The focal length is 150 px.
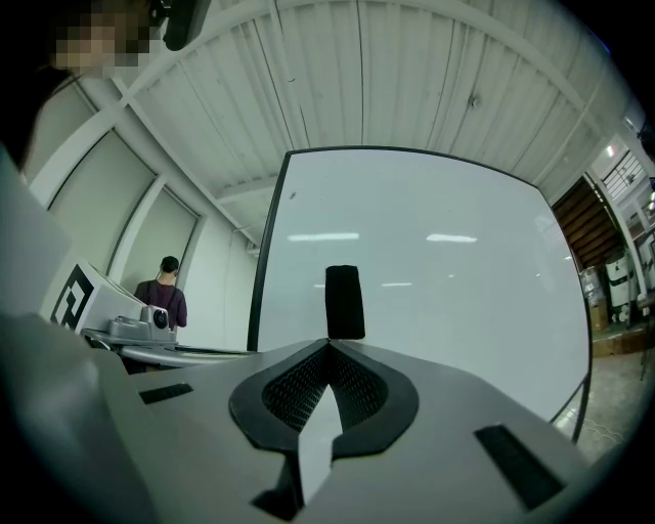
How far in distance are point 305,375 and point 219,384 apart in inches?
1.89

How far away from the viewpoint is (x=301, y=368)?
0.075m

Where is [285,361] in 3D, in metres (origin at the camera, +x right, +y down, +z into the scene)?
(-0.023, 0.054, 0.072)

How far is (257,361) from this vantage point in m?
0.069

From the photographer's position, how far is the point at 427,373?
54 mm

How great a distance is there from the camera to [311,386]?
3.31 inches

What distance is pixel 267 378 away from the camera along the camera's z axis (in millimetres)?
55

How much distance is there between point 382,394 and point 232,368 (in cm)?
6.9

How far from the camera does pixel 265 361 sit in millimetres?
69

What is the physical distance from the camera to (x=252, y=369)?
6.0cm

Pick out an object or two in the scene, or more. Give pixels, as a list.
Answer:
- board [461,297]
- eraser [345,301]

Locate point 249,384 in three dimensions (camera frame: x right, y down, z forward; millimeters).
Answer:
(-32, 50, 49)

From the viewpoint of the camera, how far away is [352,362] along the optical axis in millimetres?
78
